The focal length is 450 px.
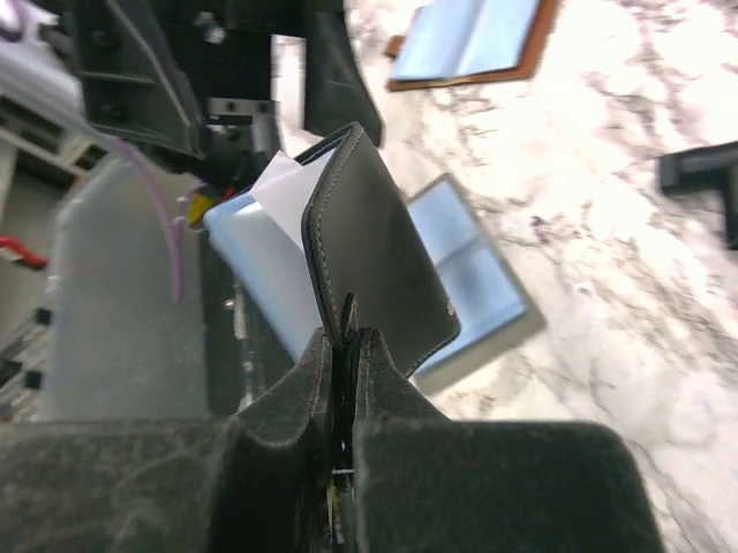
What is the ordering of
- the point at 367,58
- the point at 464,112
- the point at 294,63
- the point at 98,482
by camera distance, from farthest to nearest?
the point at 294,63 → the point at 367,58 → the point at 464,112 → the point at 98,482

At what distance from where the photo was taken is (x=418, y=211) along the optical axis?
0.396 meters

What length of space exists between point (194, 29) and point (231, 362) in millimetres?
325

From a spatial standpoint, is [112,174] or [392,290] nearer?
[392,290]

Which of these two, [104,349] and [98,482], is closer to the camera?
[98,482]

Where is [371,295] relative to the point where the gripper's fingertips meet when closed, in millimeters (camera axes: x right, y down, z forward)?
(6, -14, 11)

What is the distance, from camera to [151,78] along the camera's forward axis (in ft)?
0.587

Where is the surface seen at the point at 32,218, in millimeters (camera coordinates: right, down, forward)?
(-1827, -331, 2399)

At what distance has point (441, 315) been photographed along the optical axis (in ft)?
0.660

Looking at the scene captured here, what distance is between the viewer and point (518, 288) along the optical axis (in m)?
0.321

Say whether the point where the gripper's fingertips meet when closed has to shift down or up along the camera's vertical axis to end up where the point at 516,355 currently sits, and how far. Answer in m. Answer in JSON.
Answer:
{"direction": "down", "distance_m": 0.032}

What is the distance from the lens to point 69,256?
820 millimetres

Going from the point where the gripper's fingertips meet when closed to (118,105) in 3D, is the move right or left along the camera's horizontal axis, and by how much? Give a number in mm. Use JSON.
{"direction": "left", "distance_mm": 110}

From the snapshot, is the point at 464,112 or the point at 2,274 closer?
the point at 464,112

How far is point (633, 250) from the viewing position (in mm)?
286

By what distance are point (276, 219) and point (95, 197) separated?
83.6 centimetres

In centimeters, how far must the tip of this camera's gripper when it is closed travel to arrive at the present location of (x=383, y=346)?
2.5

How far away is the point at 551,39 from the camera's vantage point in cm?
37.7

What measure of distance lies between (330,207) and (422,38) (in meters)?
0.377

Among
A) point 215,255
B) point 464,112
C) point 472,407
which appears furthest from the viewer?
point 215,255

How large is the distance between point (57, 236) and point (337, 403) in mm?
1007

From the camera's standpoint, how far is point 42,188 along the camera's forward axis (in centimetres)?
252.0

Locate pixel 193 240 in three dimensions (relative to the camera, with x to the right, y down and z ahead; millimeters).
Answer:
(-235, -52, 590)

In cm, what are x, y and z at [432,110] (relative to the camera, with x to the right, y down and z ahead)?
(5.7, -16.1, 42.8)

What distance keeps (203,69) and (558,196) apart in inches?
9.75

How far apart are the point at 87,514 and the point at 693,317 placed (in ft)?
0.999

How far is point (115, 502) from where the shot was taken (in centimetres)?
3.0
